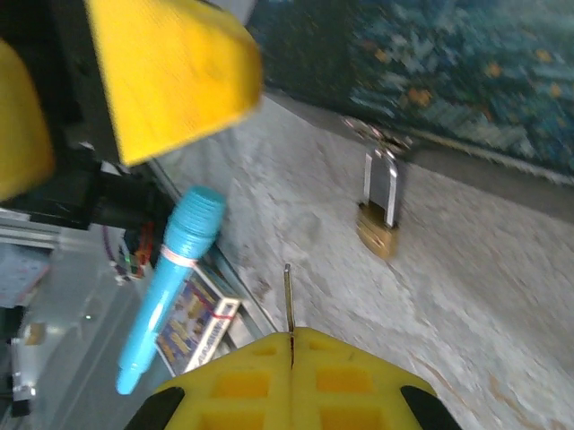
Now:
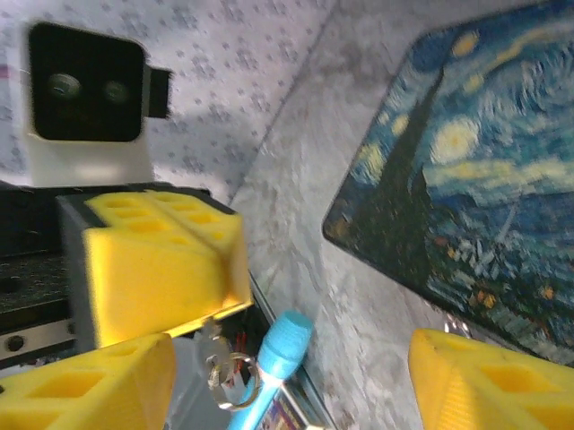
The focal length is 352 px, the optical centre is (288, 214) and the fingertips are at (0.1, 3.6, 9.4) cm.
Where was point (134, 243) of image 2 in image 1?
out of view
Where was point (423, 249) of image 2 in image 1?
[347, 60]
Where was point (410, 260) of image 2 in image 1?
[331, 76]
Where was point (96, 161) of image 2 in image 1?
out of view
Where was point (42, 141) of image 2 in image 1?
out of view
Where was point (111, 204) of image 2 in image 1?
out of view
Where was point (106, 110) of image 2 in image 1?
out of view
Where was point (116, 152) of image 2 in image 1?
out of view
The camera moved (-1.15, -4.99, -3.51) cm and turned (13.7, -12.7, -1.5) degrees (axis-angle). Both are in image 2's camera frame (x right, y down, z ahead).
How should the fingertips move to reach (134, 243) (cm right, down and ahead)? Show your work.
Same point in image 1: out of view, so can't triangulate
Estimated depth ≈ 8.6 cm
Right of the camera = (x - centre x) · depth / focal length = (134 - 288) · 8.6 / 352 = -3.8 cm
Down from the camera = (y - centre y) · depth / focal length = (243 - 214) · 8.6 / 352 = 0.7 cm
From the fingertips = (right, down, depth) - fingertips = (-3.8, 0.7, 8.6) - (0.1, 3.6, 9.4) = (-3.9, -2.9, -0.8) cm
Would the fingertips close on that exact spot? no
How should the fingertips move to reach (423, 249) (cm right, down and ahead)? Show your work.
Same point in image 1: (347, 60)
Lens distortion: small
Corrected for the turn = (347, 60) rotated by (-13.7, 12.7, 1.5) degrees = (427, 149)
Disparity in y = 149 - 249 = -100 px
Pixels from centre = 149 - 214 = -65 px
Depth = (focal length · move down - pixels from centre · move ahead) / disparity = (352 · (-4.99) - (-65) · (-3.51)) / (-100) = (-1756.48 - 228.15) / (-100) = -1984.63 / (-100) = 19.8 cm
Right of the camera = (x - centre x) · depth / focal length = (423 - 288) · 19.8 / 352 = 7.6 cm
Down from the camera = (y - centre y) · depth / focal length = (249 - 214) · 19.8 / 352 = 2.0 cm
From the fingertips = (right, down, depth) - fingertips = (7.6, 2.0, 19.8) - (0.1, 3.6, 9.4) = (7.5, -1.6, 10.4) cm
Would the fingertips close on that exact spot? no
